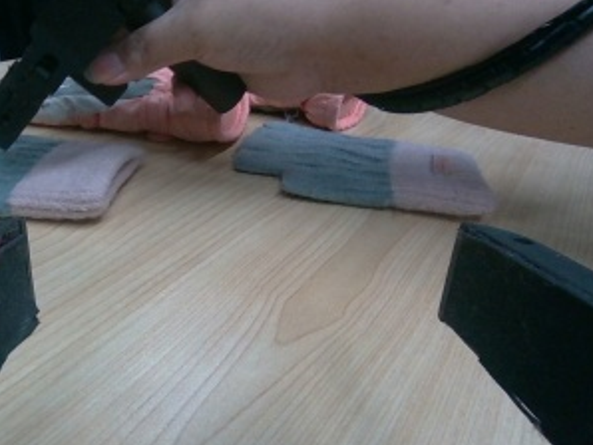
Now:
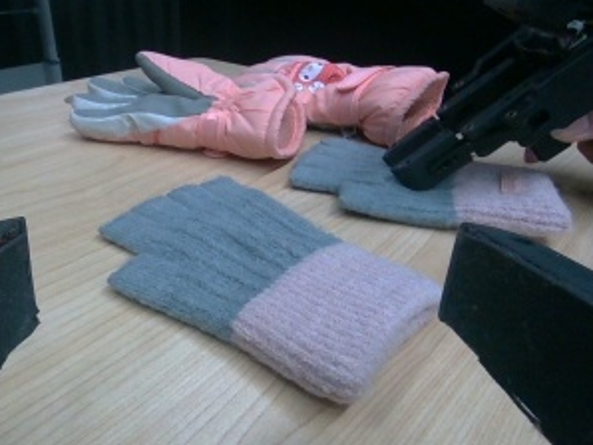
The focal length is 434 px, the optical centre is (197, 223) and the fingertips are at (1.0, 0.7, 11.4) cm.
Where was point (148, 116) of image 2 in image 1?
[87, 98]
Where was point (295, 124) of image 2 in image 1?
[238, 106]
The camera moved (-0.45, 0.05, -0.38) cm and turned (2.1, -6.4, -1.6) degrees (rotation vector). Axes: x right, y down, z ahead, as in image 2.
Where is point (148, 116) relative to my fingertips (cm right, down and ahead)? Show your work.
In image 1: (87, 98)
Lens distortion: small
With the camera's turn undone = (87, 98) rotated by (-2.1, 6.4, 1.6) degrees = (141, 115)
Disparity in x = 141 - 148 = -7 px, too small to triangulate
Depth ≈ 33.5 cm
Right of the camera = (x - centre x) · depth / focal length = (148 - 197) · 33.5 / 434 = -3.8 cm
Down from the camera = (y - centre y) · depth / focal length = (116 - 223) · 33.5 / 434 = -8.3 cm
Offset = (right, down, depth) - fingertips = (-3.8, -8.3, 33.5) - (1.0, 0.7, 11.4) = (-4.8, -9.0, 22.1) cm
Between the fingers? no
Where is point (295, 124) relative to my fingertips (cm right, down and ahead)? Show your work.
In image 1: (238, 106)
Lens distortion: small
With the camera's turn undone = (238, 106) rotated by (-2.1, 6.4, 1.6) degrees = (290, 123)
Disparity in x = 290 - 295 = -5 px, too small to triangulate
Depth ≈ 32.0 cm
Right of the camera = (x - centre x) · depth / focal length = (295 - 197) · 32.0 / 434 = 7.2 cm
Down from the camera = (y - centre y) · depth / focal length = (124 - 223) · 32.0 / 434 = -7.3 cm
Offset = (right, down, depth) - fingertips = (7.2, -7.3, 32.0) - (1.0, 0.7, 11.4) = (6.2, -8.0, 20.6) cm
Between the fingers? no
